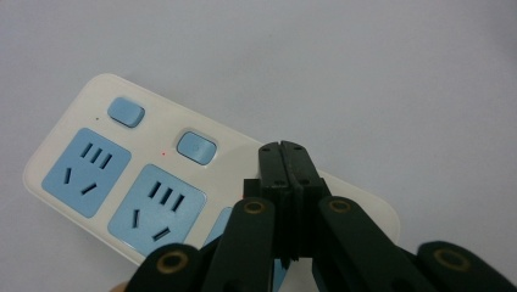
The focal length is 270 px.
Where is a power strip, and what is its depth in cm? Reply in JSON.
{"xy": [139, 167], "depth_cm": 12.2}
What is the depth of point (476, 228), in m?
0.13
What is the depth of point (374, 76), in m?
0.16
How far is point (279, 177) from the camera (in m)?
0.08
